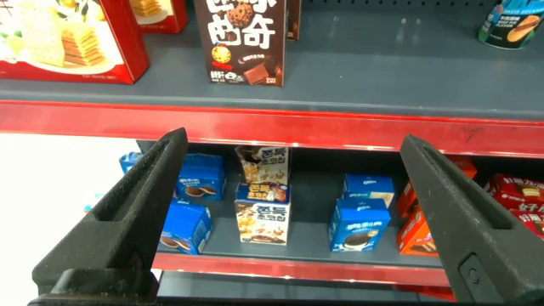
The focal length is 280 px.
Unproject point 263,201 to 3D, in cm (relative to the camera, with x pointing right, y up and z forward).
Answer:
(-1.1, -7.6, 48.0)

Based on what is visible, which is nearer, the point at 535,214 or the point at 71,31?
the point at 71,31

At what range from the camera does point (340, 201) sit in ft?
1.679

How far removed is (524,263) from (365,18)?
0.474m

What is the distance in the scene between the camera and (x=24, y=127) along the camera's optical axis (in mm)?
302

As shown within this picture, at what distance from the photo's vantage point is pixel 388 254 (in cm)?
56.0

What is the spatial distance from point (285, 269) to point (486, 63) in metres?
0.475

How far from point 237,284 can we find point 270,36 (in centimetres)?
79.9

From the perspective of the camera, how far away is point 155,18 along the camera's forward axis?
1.252 ft

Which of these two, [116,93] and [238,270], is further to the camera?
[238,270]

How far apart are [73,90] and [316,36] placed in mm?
316

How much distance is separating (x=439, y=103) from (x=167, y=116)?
0.971 ft

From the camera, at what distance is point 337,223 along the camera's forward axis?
503mm

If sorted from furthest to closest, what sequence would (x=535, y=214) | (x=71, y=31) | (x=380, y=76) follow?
(x=535, y=214) > (x=380, y=76) > (x=71, y=31)

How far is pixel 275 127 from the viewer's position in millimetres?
290

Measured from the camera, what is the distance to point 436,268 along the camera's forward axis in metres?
0.546

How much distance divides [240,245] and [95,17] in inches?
17.97

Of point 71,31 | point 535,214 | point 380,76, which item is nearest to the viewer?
point 71,31

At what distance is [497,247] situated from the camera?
0.237 feet

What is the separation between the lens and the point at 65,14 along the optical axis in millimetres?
257

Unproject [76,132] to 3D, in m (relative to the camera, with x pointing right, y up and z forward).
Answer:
(-0.214, 0.027, 0.306)

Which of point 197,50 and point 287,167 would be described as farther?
point 287,167

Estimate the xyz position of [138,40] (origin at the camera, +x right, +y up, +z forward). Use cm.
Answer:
(-14.5, 12.9, 30.5)
